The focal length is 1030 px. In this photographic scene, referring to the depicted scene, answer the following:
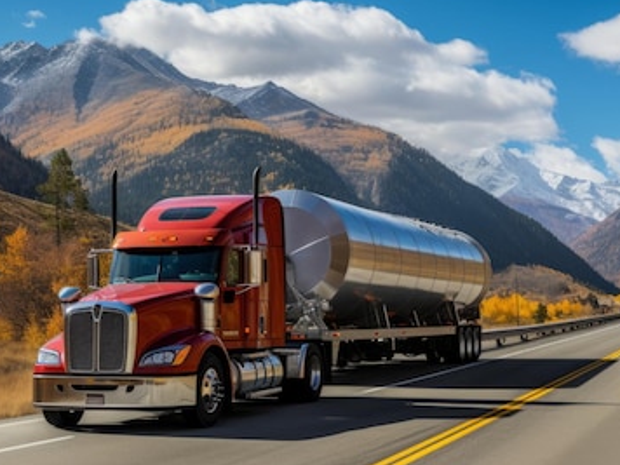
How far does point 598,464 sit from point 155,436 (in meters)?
5.64

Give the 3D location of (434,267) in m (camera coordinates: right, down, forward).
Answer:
(3.41, 0.96, 28.61)

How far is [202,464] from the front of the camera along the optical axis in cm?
1109

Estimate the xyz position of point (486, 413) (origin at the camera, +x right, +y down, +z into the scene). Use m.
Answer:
(2.82, 2.90, 16.67)

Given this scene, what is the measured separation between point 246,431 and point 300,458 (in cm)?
284

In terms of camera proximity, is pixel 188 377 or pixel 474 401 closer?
pixel 188 377

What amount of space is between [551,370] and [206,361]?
15339mm

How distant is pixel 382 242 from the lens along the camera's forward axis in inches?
964

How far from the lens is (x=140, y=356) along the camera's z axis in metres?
13.9

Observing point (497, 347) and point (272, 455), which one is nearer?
point (272, 455)

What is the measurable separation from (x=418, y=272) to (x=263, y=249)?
410 inches

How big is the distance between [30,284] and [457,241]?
27.2m

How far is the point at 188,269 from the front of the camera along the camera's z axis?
15.6m

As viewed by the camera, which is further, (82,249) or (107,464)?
(82,249)

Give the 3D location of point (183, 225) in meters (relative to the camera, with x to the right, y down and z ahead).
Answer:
(-2.01, -0.11, 16.29)

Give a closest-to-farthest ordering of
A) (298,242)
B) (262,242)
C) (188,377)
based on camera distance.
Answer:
(188,377)
(262,242)
(298,242)

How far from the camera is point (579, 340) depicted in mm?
50348

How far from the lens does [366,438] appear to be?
13.4 metres

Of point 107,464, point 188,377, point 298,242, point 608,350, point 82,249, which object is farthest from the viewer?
point 82,249

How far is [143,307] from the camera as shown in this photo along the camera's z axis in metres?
14.0

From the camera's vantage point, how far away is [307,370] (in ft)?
61.8

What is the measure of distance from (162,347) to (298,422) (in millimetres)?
2561

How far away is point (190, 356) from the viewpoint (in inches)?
557
